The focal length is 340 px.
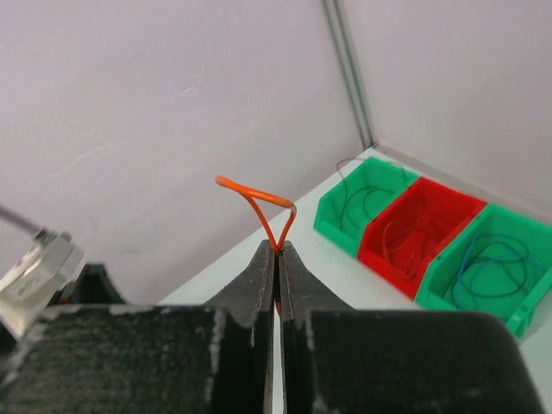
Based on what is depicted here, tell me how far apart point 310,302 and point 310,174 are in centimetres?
76.3

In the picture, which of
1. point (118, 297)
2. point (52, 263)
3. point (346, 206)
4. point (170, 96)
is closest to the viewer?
point (52, 263)

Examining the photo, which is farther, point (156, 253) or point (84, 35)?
point (156, 253)

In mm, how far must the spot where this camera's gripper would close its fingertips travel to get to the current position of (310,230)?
561

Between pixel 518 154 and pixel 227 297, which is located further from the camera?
pixel 518 154

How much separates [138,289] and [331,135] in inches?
22.39

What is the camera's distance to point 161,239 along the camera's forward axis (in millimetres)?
720

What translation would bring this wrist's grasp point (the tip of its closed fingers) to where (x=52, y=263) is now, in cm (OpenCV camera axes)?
(-16.5, 2.3, 9.4)

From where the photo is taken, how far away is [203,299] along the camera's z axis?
690 millimetres

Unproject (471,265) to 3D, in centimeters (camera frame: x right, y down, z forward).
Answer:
(29.7, 8.7, 51.9)

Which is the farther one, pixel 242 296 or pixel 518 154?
pixel 518 154

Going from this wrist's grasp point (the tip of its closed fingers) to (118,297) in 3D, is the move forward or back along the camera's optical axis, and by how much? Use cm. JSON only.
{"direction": "forward", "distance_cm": 20.1}

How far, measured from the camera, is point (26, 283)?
0.23 metres

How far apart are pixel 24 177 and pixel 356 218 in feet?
1.94

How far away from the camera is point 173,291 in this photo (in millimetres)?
738

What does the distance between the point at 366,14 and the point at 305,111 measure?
221mm

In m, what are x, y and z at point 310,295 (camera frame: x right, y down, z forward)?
(0.008, 0.022, 0.085)

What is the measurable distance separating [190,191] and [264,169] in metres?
0.17

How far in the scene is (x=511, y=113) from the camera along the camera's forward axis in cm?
47.9

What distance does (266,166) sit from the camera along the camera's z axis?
761 mm

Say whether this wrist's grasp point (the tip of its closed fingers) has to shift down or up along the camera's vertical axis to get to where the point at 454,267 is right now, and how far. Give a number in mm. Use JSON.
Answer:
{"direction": "down", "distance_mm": 70}

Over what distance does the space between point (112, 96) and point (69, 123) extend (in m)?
0.08

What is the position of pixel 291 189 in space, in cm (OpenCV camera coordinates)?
(2.7, -4.9, 82.6)

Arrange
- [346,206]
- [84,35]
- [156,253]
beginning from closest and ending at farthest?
[84,35]
[346,206]
[156,253]

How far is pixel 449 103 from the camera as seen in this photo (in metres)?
0.57

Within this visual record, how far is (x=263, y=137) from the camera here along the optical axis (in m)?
0.72

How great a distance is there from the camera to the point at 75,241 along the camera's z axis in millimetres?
636
